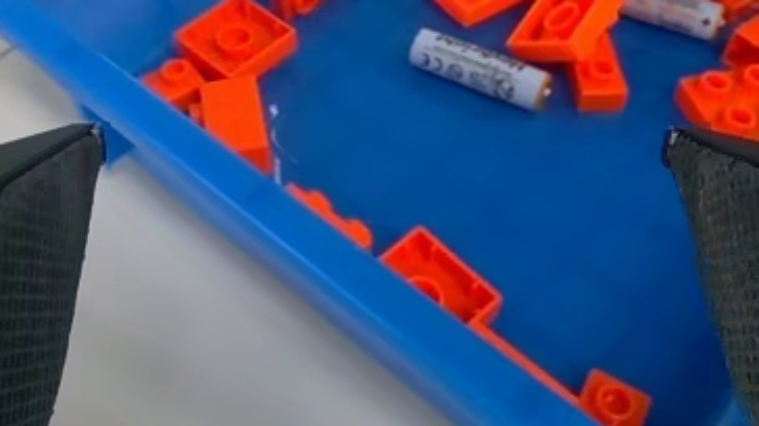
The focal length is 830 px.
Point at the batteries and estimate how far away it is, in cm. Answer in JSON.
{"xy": [480, 63], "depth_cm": 25.3}
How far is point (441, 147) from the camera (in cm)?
24.7
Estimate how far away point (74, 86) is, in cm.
20.1
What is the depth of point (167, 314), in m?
0.21
